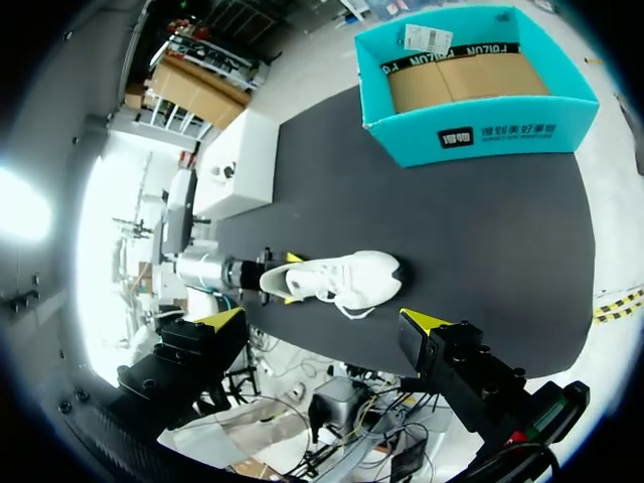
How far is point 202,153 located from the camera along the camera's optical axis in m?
3.81

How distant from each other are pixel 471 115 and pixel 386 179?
0.750 feet

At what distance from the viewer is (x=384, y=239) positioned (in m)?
0.40

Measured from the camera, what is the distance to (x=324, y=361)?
1.34 meters

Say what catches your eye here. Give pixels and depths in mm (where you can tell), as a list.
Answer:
- shoe (338,280): 367 mm
- teal shoebox (483,96)

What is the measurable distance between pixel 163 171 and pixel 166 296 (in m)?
2.63

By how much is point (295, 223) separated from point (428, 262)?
13.74 inches

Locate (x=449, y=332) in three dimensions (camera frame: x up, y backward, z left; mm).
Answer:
(-40, -71, -53)

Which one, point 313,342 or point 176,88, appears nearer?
point 313,342

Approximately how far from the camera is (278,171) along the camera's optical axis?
645 millimetres

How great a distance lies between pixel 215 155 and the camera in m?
0.79

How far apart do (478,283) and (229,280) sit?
21.36 inches

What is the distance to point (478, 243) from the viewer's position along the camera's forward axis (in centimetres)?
28.5

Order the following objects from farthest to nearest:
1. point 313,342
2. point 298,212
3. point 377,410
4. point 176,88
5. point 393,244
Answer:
point 176,88
point 377,410
point 298,212
point 313,342
point 393,244

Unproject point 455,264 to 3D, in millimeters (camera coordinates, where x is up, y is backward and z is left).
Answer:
(-46, -307, -224)

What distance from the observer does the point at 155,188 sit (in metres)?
3.38

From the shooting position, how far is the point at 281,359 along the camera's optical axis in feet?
5.32

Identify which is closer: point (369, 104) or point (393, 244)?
point (369, 104)
